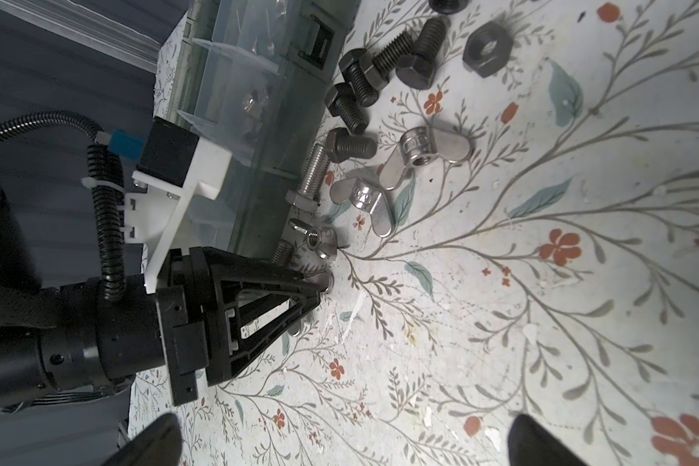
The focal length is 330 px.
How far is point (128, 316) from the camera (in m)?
0.189
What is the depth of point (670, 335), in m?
0.121
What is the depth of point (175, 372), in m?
0.179
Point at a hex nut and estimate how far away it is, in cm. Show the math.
Position in the image: (487, 50)
Endpoints: (469, 35), (506, 63)
Apparent span = √((506 − 469)² + (63 − 35)²) = 46 px
Physical span ≈ 2.4 cm
Distance = focal length × physical span ÷ apparent span = 330 × 2.4 ÷ 46 = 17.2 cm
